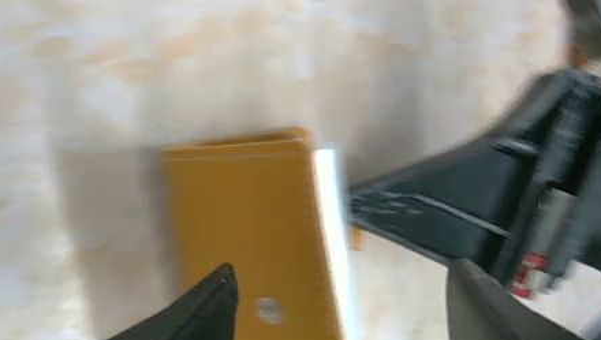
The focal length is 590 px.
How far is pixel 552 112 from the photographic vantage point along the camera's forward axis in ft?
0.814

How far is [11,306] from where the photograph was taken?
187 mm

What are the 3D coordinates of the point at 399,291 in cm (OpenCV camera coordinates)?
(5.6, 6.9, 32.8)

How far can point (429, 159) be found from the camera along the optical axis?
268 mm

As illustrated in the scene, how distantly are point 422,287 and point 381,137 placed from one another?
9.7 centimetres

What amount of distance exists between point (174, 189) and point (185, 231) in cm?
1.6

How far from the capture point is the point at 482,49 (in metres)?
0.388

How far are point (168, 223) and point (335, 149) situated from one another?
0.097 meters

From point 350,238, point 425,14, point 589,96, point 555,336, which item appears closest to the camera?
point 555,336

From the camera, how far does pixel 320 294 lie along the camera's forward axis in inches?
7.09

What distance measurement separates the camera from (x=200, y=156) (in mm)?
205

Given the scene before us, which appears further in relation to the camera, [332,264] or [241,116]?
[241,116]

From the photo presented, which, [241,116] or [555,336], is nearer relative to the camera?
[555,336]

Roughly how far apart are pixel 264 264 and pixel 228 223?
19 millimetres

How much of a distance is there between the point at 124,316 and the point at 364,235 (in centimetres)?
13.4

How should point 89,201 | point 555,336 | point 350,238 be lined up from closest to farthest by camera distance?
point 555,336 < point 89,201 < point 350,238

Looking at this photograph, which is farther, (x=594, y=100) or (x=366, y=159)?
(x=366, y=159)

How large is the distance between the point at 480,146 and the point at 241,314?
0.129 metres

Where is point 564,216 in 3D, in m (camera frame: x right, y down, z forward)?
(0.111, 0.019, 0.238)

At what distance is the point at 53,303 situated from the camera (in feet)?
0.643

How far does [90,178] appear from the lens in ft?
0.672

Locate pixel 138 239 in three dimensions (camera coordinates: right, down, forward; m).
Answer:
(-0.058, 0.025, 0.217)

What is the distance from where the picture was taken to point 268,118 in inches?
10.20
